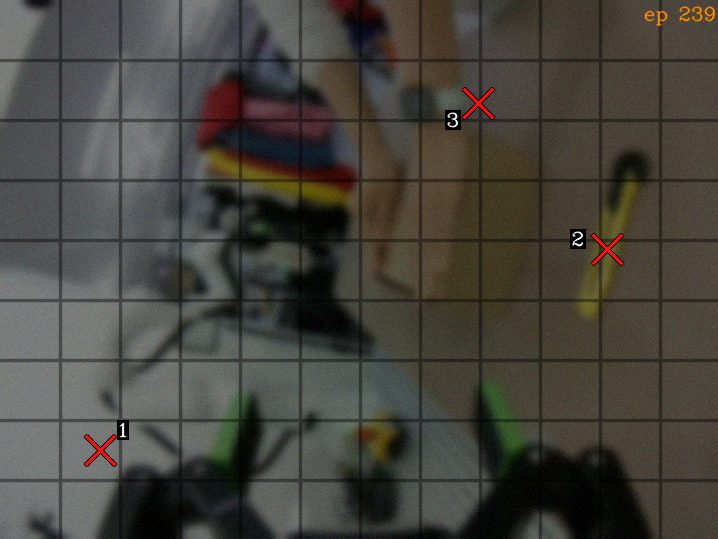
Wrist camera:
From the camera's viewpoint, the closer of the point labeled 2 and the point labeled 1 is the point labeled 2.
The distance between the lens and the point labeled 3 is 0.56 m.
